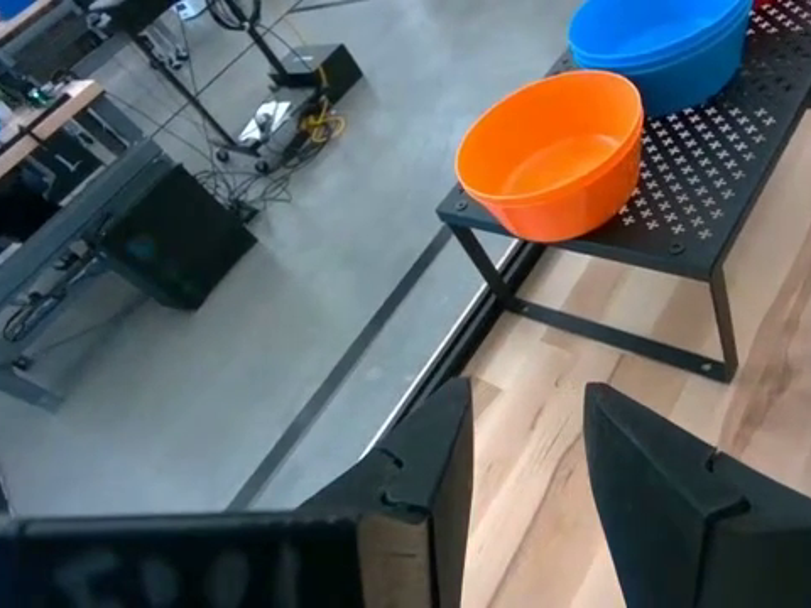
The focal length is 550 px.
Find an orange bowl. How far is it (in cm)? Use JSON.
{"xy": [548, 159], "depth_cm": 38.8}
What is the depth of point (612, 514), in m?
0.088
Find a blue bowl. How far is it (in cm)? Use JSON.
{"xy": [625, 32], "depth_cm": 41.2}
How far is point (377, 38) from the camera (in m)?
3.467
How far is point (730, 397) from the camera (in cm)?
38.1
